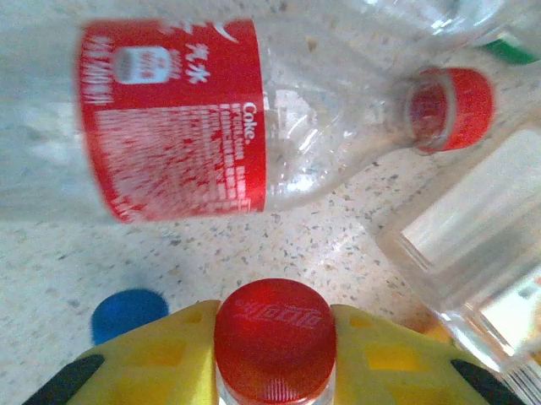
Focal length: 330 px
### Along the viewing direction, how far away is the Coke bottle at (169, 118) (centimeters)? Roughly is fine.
Approximately 8cm

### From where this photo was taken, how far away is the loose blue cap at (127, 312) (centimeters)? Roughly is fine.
Approximately 13cm

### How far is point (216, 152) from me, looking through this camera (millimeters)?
Approximately 85mm

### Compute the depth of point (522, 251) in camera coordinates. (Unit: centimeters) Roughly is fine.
Approximately 11cm

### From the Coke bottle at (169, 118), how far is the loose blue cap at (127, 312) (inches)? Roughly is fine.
Approximately 3in

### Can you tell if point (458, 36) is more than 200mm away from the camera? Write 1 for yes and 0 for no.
0

